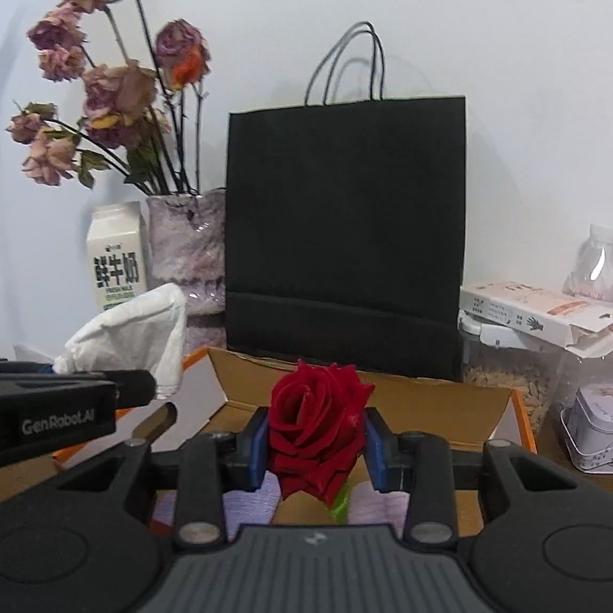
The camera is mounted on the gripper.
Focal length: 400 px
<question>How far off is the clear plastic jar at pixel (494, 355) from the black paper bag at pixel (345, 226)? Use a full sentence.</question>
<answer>The segment joining the black paper bag at pixel (345, 226) and the clear plastic jar at pixel (494, 355) has a length of 18.9cm.</answer>
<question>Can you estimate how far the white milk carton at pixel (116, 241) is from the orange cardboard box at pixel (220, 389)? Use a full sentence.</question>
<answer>The vector from the orange cardboard box at pixel (220, 389) to the white milk carton at pixel (116, 241) has a length of 22.4cm.</answer>
